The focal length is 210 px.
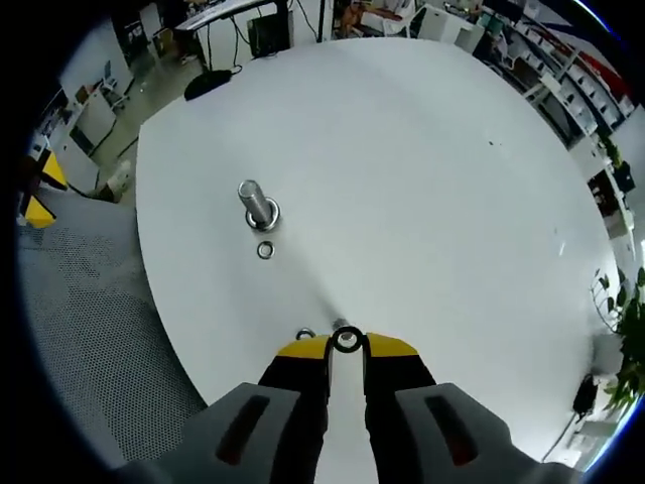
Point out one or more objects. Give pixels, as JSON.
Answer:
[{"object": "small dark metal washer", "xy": [346, 339]}]

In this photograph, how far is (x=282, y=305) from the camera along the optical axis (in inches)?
7.86

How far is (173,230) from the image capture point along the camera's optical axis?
213mm

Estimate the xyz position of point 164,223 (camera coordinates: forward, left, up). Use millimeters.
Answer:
(215, 229, 25)

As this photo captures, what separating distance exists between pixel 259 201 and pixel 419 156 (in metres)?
0.223

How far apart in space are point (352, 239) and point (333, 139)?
0.143 m

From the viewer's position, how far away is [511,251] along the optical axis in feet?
0.780

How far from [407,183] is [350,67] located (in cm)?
31.6

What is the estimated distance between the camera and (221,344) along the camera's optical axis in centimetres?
18.1

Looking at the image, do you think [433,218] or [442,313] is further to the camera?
[433,218]

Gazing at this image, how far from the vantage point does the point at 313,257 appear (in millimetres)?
216

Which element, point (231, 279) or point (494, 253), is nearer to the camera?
point (231, 279)

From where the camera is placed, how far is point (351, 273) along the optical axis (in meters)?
0.214

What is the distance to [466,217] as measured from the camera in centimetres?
24.5

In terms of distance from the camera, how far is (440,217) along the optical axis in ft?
0.792

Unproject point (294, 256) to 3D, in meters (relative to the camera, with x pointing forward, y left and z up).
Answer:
(0.215, 0.043, -0.015)

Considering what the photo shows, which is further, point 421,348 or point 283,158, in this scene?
point 283,158

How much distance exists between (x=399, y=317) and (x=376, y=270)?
2.15 inches
